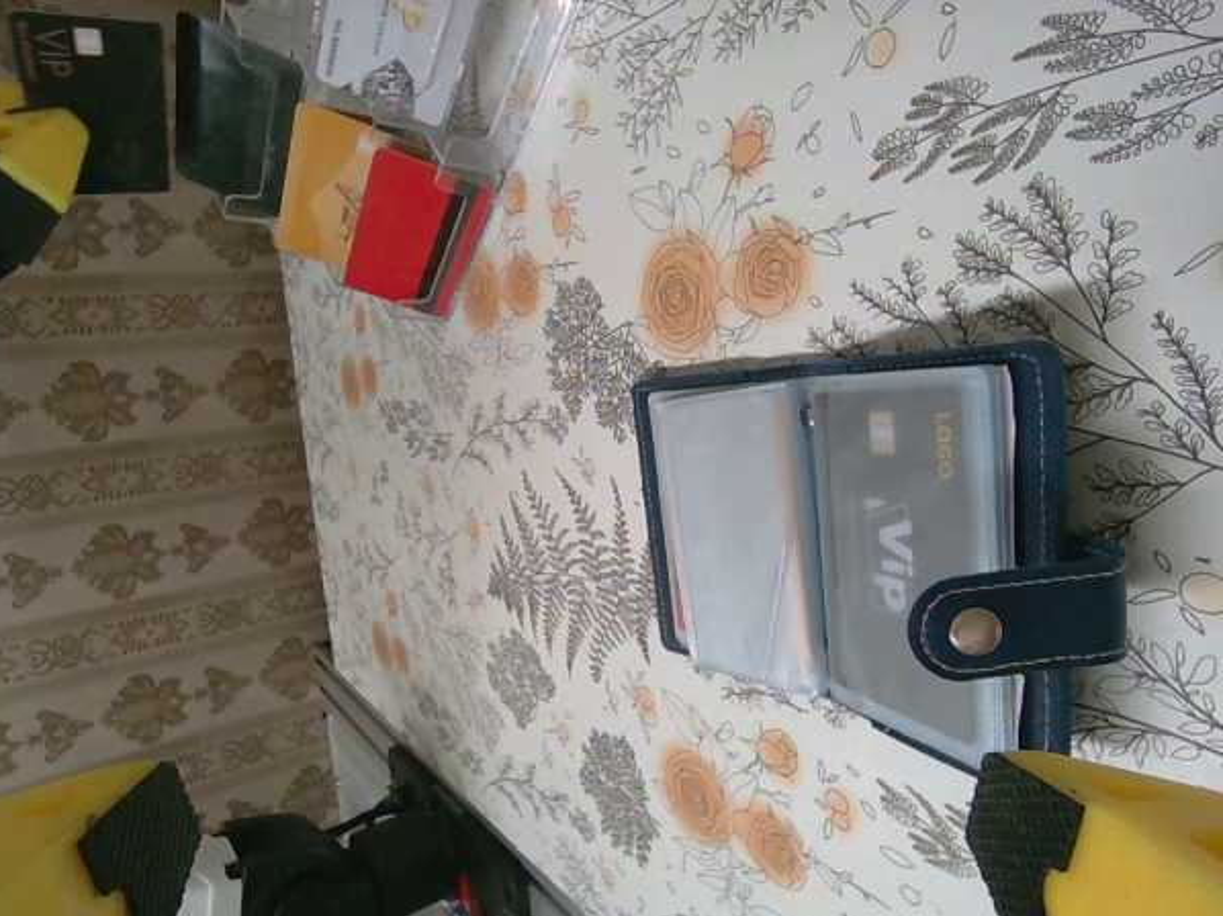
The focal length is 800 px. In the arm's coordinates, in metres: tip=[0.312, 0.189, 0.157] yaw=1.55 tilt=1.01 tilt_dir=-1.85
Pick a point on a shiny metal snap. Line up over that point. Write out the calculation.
Shiny metal snap: at (974, 628)
Spot straight below the gripper: (1062, 596)
Gap right in the image ≈ -0.010 m
Gap up in the image ≈ -0.006 m
Image right, in the arm's axes = (cos(yaw), sin(yaw)) = (cos(1.55), sin(1.55)) = (0.021, 1.000)
Image up, in the arm's axes = (-sin(yaw), cos(yaw)) = (-1.000, 0.021)
Move = gap right * image right + gap up * image up = -0.010 * (0.021, 1.000) + (-0.006) * (-1.000, 0.021) = (0.006, -0.010) m
Goal = tip + move = (0.312, 0.189) + (0.006, -0.010) = (0.318, 0.179) m
Length of the move = sqrt(0.006^2 + (-0.010)^2) = 0.012 m
Lined up before the move (within 0.02 m)? 0.012 < 0.02, so yes
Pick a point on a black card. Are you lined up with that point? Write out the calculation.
Black card: at (93, 66)
Spot straight below the gripper: (1062, 596)
Gap right in the image ≈ -0.335 m
Gap up in the image ≈ 0.159 m
Image right, in the arm's axes = (cos(yaw), sin(yaw)) = (cos(1.55), sin(1.55)) = (0.021, 1.000)
Image up, in the arm's axes = (-sin(yaw), cos(yaw)) = (-1.000, 0.021)
Move = gap right * image right + gap up * image up = -0.335 * (0.021, 1.000) + 0.159 * (-1.000, 0.021) = (-0.166, -0.332) m
Goal = tip + move = (0.312, 0.189) + (-0.166, -0.332) = (0.146, -0.143) m
Length of the move = sqrt((-0.166)^2 + (-0.332)^2) = 0.371 m
Lined up (within 0.02 m)? 0.371 >= 0.02, so no
